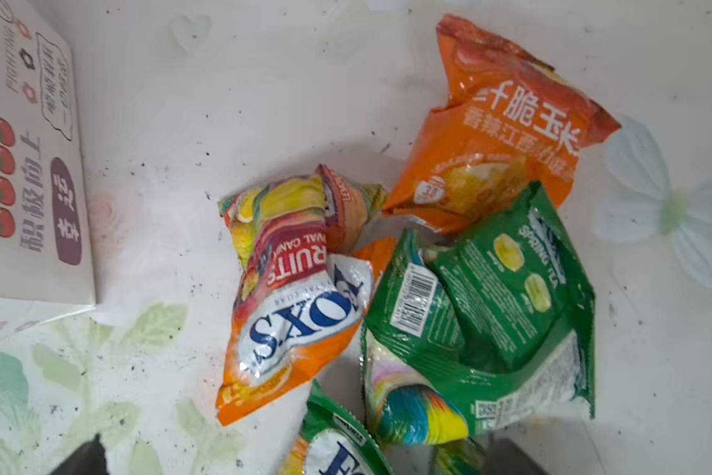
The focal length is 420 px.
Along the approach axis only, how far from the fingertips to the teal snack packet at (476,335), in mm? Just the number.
114
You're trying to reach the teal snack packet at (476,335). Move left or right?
right
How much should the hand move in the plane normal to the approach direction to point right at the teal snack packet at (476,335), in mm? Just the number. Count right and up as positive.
(100, -65)
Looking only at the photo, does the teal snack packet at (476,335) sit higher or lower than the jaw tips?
higher
